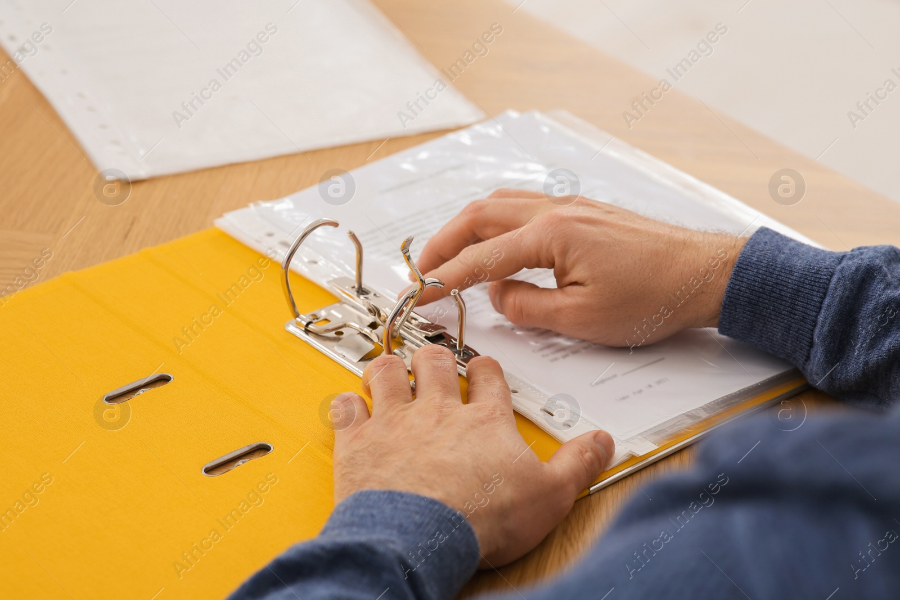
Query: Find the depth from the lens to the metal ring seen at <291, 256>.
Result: 24.6 inches
